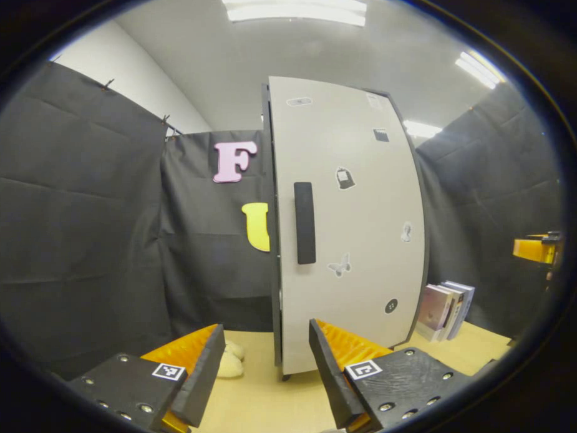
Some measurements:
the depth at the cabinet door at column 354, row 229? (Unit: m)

0.356 m

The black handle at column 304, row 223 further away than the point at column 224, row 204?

No

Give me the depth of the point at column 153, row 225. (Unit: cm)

94.4 cm

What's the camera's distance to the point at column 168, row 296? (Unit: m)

0.902 m

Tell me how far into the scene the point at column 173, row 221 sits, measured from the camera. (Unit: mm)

1036 mm

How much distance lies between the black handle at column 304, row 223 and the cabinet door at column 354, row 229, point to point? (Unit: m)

0.107 m

